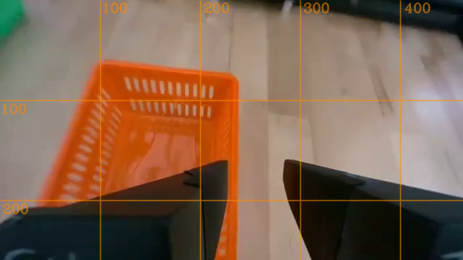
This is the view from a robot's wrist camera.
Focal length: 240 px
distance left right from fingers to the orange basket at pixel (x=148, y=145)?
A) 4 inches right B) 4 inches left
B) 4 inches left

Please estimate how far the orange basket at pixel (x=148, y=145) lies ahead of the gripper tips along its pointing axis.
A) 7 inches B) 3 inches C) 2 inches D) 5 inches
D) 5 inches

